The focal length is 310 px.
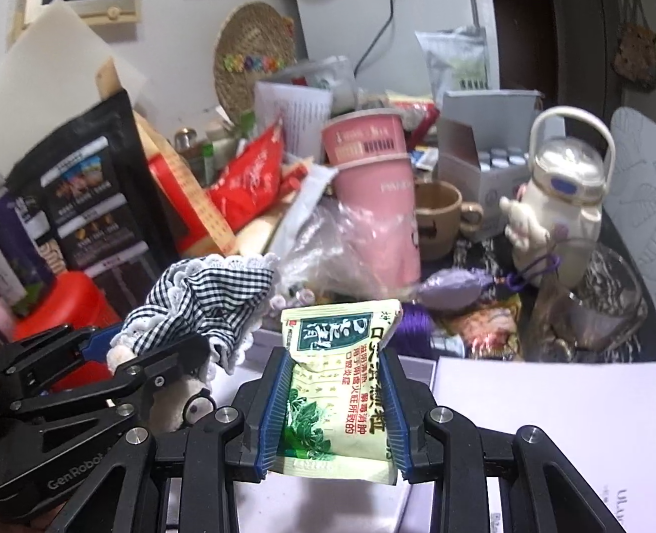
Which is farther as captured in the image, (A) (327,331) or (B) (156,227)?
(B) (156,227)

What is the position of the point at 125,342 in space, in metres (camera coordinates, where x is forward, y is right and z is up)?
(0.129, -0.103, -0.038)

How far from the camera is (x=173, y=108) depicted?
0.467 m

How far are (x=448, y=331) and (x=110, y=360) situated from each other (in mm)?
240

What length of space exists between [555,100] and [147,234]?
3.853 metres

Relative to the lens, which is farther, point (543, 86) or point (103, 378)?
point (543, 86)

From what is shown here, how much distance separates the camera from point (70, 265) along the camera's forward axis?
0.719 feet

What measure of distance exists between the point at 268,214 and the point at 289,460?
259 mm

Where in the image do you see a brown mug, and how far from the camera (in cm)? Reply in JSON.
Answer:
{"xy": [440, 218], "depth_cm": 31.7}

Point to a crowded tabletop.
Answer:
[605, 333]

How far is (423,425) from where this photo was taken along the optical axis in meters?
0.070

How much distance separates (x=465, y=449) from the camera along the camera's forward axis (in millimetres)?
59

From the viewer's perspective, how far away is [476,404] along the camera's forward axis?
6.27 inches

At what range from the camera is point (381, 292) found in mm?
255

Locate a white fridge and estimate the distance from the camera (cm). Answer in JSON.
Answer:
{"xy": [390, 23], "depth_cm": 57.5}

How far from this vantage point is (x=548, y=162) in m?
0.220

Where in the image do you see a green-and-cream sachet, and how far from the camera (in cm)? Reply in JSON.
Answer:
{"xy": [335, 373], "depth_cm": 11.4}

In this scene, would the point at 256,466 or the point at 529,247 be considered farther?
the point at 529,247

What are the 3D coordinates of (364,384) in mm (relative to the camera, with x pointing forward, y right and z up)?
(106, 13, -43)

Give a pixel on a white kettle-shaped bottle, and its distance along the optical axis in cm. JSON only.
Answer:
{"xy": [565, 193], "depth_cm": 21.0}

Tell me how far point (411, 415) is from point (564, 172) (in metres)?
0.259

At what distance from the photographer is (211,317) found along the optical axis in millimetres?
163
